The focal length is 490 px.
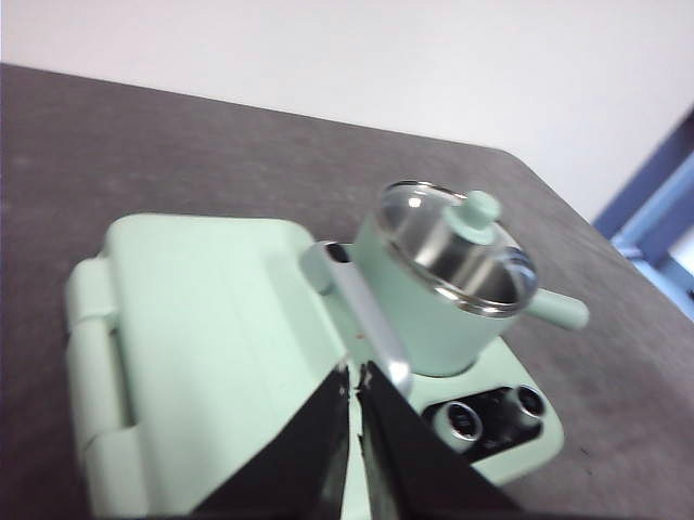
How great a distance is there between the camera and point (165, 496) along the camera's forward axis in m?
0.241

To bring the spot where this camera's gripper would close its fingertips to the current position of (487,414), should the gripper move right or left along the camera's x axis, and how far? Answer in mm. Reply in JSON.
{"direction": "right", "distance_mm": 108}

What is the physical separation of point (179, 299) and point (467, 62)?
779mm

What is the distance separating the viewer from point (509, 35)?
2.991 feet

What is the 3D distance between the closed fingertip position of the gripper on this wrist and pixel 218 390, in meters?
0.188

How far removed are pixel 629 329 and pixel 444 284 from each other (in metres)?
0.534

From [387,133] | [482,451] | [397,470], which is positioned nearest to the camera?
[397,470]

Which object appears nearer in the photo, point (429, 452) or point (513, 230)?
point (429, 452)

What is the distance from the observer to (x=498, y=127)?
108.2 cm

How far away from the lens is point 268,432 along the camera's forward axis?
11.02 inches

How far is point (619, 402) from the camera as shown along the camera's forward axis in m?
0.601

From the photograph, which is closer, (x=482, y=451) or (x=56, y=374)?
(x=56, y=374)

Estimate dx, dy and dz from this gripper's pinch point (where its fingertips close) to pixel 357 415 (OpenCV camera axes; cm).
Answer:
(0.0, 6.8, 18.7)

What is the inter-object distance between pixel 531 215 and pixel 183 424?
799 millimetres

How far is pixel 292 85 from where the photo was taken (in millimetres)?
786

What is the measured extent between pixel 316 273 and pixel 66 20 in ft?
1.584

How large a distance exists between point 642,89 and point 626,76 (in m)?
0.102

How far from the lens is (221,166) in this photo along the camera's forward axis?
61.6cm

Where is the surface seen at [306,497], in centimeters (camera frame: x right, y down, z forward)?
(-0.7, 3.4, 7.1)

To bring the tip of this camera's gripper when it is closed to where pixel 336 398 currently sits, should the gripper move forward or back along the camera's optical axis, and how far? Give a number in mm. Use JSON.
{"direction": "back", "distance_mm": 23}

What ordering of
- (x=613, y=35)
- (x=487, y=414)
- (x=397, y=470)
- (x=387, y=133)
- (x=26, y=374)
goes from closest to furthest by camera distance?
(x=397, y=470)
(x=26, y=374)
(x=487, y=414)
(x=387, y=133)
(x=613, y=35)

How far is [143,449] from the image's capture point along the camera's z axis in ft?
0.838

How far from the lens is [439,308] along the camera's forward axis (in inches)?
14.35

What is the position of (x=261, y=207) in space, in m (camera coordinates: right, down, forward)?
(-0.112, -0.064, 0.589)

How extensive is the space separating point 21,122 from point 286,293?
0.376 m

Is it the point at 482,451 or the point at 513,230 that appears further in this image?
the point at 513,230

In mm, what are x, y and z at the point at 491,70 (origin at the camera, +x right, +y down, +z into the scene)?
(263, -367, 956)
